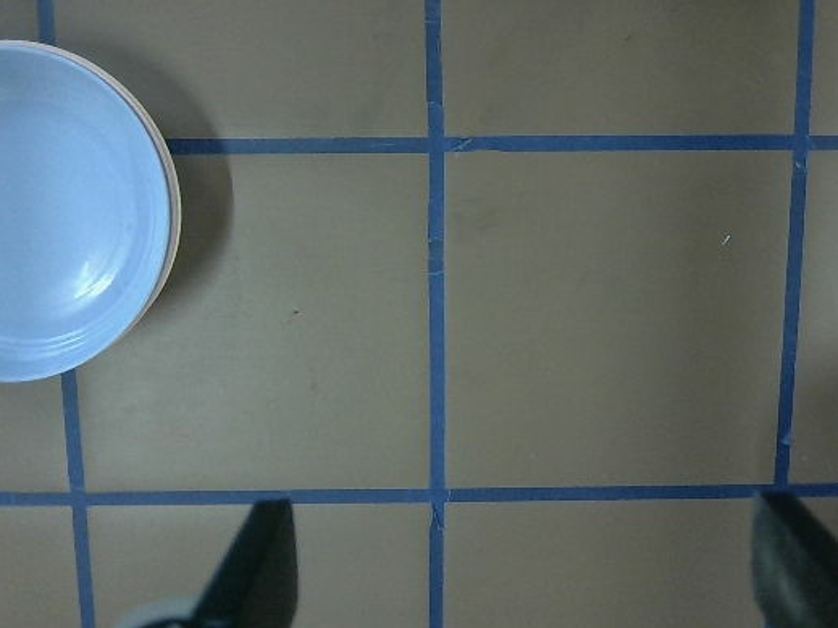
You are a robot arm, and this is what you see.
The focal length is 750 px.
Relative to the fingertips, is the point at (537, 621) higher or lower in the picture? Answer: lower
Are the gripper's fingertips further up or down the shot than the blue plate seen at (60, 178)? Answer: down
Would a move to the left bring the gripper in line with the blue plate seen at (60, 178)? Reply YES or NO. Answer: YES
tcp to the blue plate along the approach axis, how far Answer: 0.328 meters
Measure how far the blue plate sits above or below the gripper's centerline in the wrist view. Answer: 0.069 meters up
